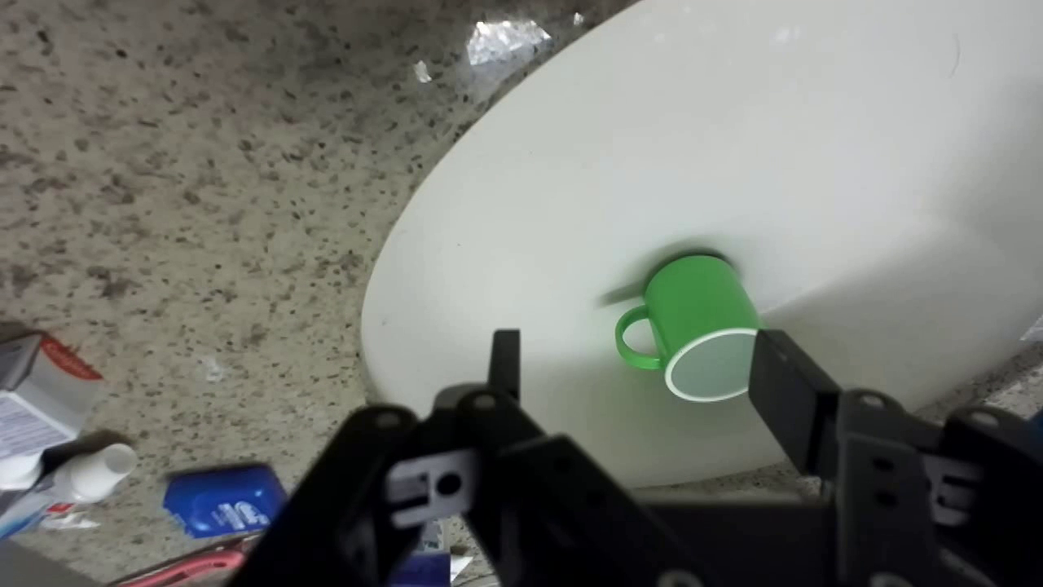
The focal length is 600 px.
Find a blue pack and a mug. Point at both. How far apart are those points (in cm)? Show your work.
Blue pack: at (225, 499), depth ≈ 30.0 cm
Mug: at (698, 297), depth ≈ 41.0 cm
Difference in the image plane ≈ 28.7 cm
Depth difference = 41.0 - 30.0 = 11.0 cm
Total distance = √(difference in the image plane² + depth difference²) = √(28.7² + 11.0²) = 30.7 cm
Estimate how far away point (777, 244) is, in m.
0.434
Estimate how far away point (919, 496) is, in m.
0.088
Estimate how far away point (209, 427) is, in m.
0.284
